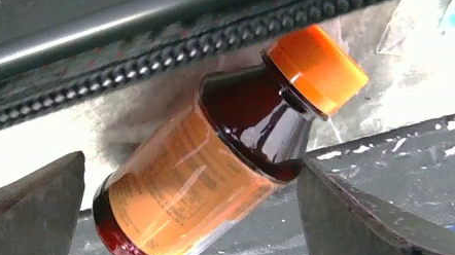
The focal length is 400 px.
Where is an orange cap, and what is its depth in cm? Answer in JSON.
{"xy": [321, 71], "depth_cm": 11.4}
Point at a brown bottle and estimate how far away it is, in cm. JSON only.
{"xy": [234, 146], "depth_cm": 11.9}
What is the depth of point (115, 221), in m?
0.134
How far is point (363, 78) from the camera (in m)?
0.118
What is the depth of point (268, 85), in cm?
12.2
